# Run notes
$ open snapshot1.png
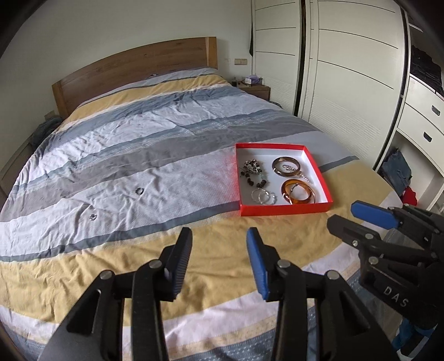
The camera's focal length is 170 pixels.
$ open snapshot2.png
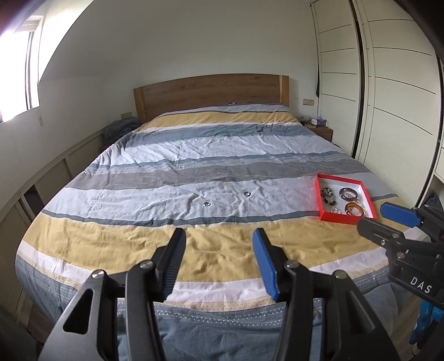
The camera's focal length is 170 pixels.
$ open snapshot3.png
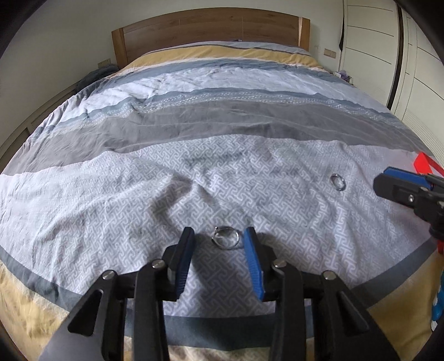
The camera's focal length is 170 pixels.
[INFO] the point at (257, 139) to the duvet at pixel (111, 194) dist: 173 millimetres
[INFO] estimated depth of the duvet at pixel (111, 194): 147 millimetres
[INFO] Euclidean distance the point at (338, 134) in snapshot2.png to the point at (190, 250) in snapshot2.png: 2037 millimetres
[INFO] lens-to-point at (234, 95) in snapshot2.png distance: 1749 millimetres
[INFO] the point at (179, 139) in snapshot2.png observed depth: 1121 millimetres
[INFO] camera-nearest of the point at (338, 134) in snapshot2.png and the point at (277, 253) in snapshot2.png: The point at (277, 253) in snapshot2.png
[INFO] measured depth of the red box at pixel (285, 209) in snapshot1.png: 314 millimetres
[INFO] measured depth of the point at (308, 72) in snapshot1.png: 1077 millimetres
